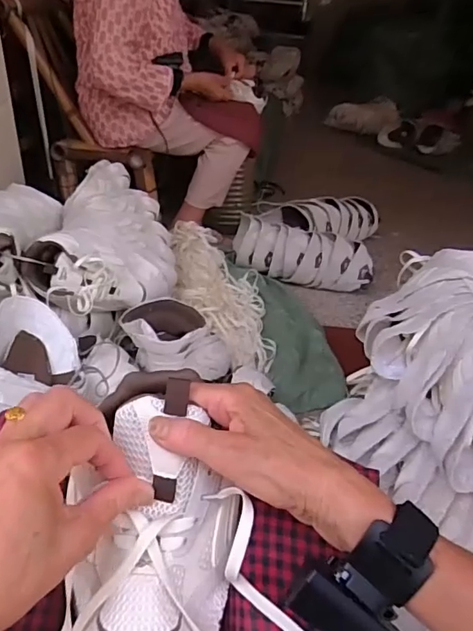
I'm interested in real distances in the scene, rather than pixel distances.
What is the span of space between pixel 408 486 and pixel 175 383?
481 millimetres

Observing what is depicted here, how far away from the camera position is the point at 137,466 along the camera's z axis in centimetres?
32.4

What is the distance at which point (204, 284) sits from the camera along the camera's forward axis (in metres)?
1.21

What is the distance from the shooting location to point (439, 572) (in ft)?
0.83

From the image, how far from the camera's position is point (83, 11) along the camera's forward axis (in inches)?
46.00

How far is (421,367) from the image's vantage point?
0.68m

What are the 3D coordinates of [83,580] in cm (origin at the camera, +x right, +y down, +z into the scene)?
(-10.3, 17.7, 33.1)

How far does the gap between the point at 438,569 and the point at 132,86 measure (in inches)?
46.19

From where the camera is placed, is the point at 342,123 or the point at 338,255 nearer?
the point at 338,255

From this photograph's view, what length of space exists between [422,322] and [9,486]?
0.59m

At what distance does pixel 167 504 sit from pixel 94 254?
2.117 feet

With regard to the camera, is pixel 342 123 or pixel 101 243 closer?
pixel 101 243

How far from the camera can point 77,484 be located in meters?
0.36

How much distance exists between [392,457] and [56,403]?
553 millimetres

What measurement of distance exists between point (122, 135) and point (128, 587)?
1239mm

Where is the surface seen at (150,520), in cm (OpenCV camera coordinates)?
(-5.5, 13.1, 31.5)

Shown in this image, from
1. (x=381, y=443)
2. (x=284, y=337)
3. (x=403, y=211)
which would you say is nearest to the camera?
(x=381, y=443)

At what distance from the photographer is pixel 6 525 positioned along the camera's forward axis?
0.802ft

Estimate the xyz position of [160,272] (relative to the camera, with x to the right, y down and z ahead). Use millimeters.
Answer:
(-150, -84, 976)

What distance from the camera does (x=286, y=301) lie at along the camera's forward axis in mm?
1226

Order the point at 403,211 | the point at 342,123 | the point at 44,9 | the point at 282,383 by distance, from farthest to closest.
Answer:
the point at 342,123
the point at 403,211
the point at 44,9
the point at 282,383

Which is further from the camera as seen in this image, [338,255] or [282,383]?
[338,255]

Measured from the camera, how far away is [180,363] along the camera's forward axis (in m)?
0.82
